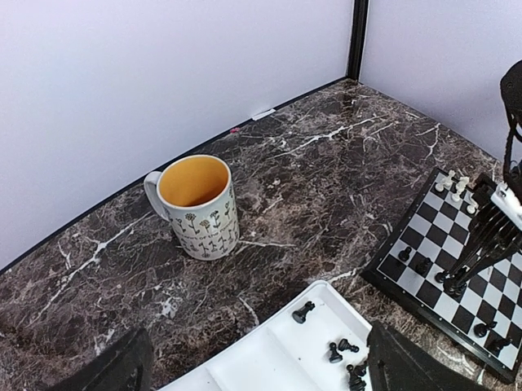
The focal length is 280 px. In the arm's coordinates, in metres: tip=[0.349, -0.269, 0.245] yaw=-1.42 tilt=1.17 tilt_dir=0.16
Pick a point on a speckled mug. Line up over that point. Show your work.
Speckled mug: pixel (191, 195)
Spot straight below the gripper: (267, 387)
Offset right in the picture ≈ -0.093 m
Offset up in the picture ≈ 0.230 m
Picture right, in the arm's axes = (cos(yaw), sin(yaw)) = (cos(-1.42), sin(-1.42)) = (0.150, -0.989)
Picture up, in the arm's axes = (-sin(yaw), cos(yaw)) = (0.989, 0.150)
Move = offset right × picture right + offset up × picture up = -0.093 × (0.150, -0.989) + 0.230 × (0.989, 0.150) = (0.214, 0.126) m
New position = tip + move = (0.349, -0.269) + (0.214, 0.126) = (0.563, -0.143) m
Distance to move = √(0.214² + 0.126²) = 0.248 m
Lined up to begin with (within 0.02 m)? 0.248 ≥ 0.02, so no
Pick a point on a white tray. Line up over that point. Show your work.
White tray: pixel (283, 354)
Spot straight below the gripper: (267, 387)
Offset right in the picture ≈ 0.020 m
Offset up in the picture ≈ 0.039 m
Picture right, in the arm's axes = (cos(yaw), sin(yaw)) = (cos(-1.42), sin(-1.42)) = (0.150, -0.989)
Picture up, in the arm's axes = (-sin(yaw), cos(yaw)) = (0.989, 0.150)
Move = offset right × picture right + offset up × picture up = 0.020 × (0.150, -0.989) + 0.039 × (0.989, 0.150) = (0.042, -0.014) m
New position = tip + move = (0.349, -0.269) + (0.042, -0.014) = (0.391, -0.283) m
Distance to move = √(0.042² + (-0.014)²) = 0.044 m
Lined up to begin with (within 0.02 m)? 0.044 ≥ 0.02, so no
